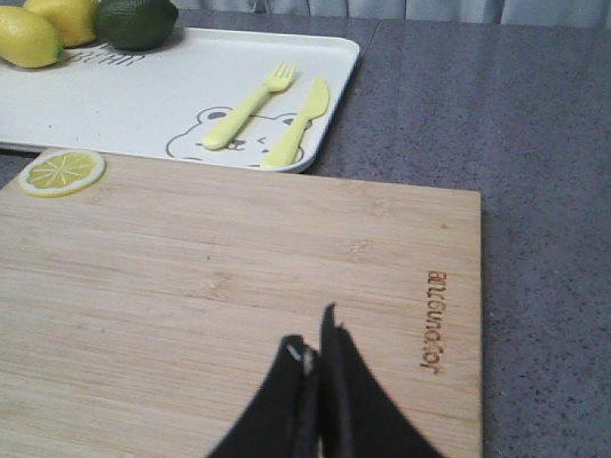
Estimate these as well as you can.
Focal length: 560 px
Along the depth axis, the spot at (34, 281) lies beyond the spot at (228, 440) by 249 mm.
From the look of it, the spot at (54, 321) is 303 mm from the camera.
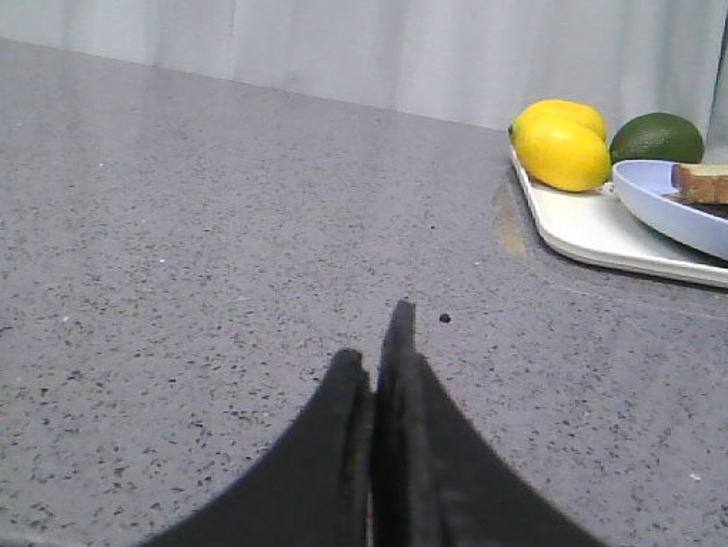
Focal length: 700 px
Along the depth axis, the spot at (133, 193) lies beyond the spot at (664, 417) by 142 mm.
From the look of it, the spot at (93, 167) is 462 mm from the camera.
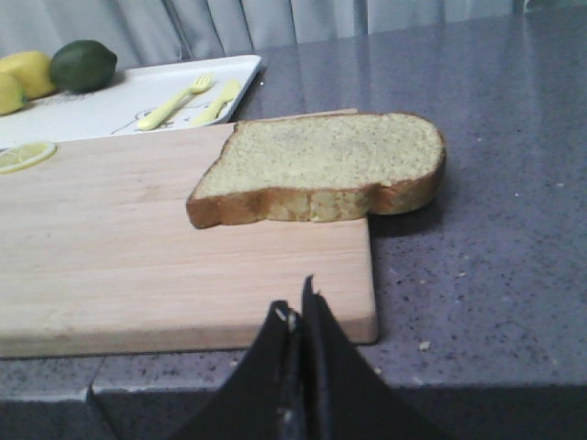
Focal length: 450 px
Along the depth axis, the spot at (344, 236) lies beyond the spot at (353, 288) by 34 mm.
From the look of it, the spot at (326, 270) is 208 mm from the camera.
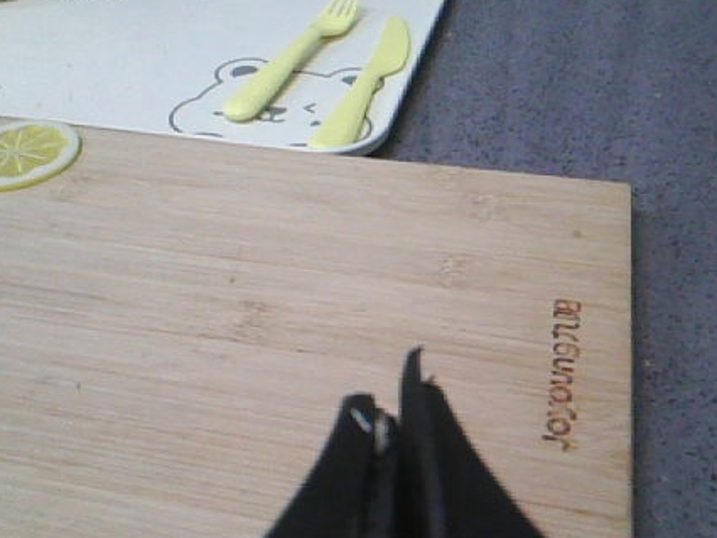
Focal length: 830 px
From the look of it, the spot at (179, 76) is 497 mm from the camera.
